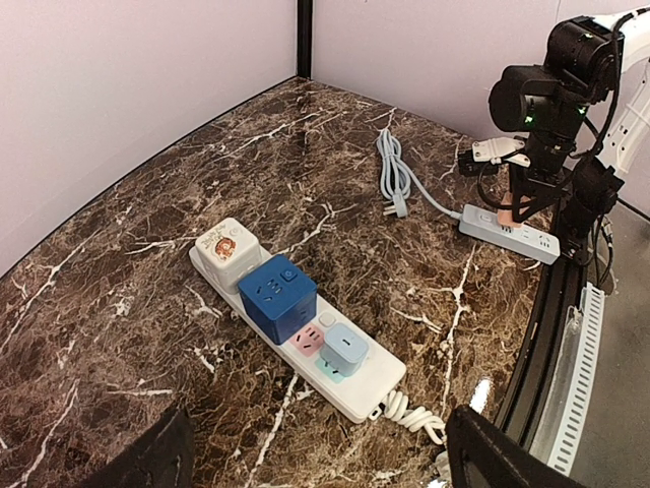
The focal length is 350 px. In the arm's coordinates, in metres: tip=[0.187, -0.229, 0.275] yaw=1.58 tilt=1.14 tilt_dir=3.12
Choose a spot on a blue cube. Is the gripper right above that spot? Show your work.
Blue cube: at (278, 294)
Where the gripper would land: (309, 477)
Error right in the picture ≈ -0.032 m
Error up in the picture ≈ 0.162 m
Picture right, in the arm's axes = (cos(yaw), sin(yaw)) = (cos(1.58), sin(1.58)) = (-0.009, 1.000)
Picture up, in the arm's axes = (-sin(yaw), cos(yaw)) = (-1.000, -0.009)
Move = error right * picture right + error up * picture up = -0.032 * (-0.009, 1.000) + 0.162 * (-1.000, -0.009) = (-0.162, -0.033) m
Goal = tip + move = (0.187, -0.229) + (-0.162, -0.033) = (0.025, -0.262) m
Distance to move = sqrt((-0.162)^2 + (-0.033)^2) = 0.165 m
Lined up (within 0.02 m)? 0.165 >= 0.02, so no
